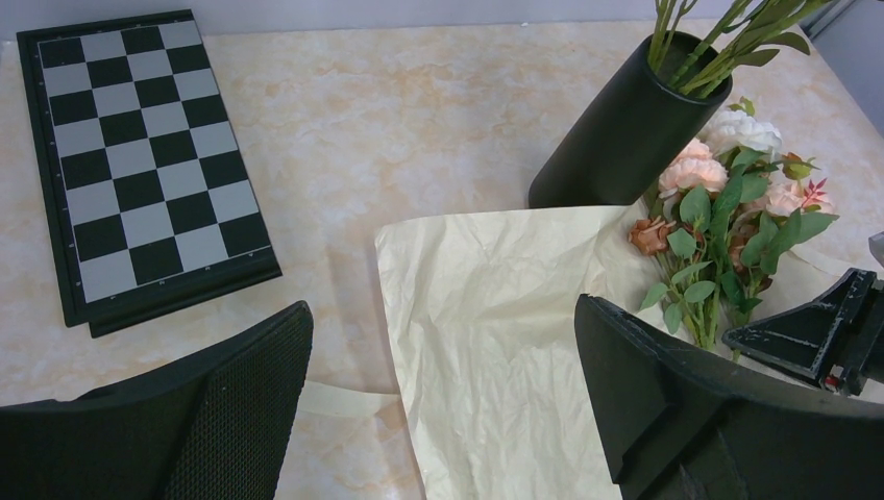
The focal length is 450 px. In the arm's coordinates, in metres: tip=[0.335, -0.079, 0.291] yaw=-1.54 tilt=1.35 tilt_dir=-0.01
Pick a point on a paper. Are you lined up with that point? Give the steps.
Paper: at (489, 273)
Spot straight below the gripper: (402, 408)
Gap right in the image ~ 0.067 m
Gap up in the image ~ 0.109 m
Image right, in the arm's axes = (cos(yaw), sin(yaw)) = (cos(-1.54), sin(-1.54)) = (0.031, -1.000)
Image up, in the arm's axes = (-sin(yaw), cos(yaw)) = (1.000, 0.031)
Move = gap right * image right + gap up * image up = 0.067 * (0.031, -1.000) + 0.109 * (1.000, 0.031) = (0.111, -0.064) m
Goal = tip + move = (0.335, -0.079) + (0.111, -0.064) = (0.446, -0.143) m
Length of the move = sqrt(0.111**2 + (-0.064)**2) = 0.128 m
Lined up (within 0.02 m)? 0.128 >= 0.02, so no
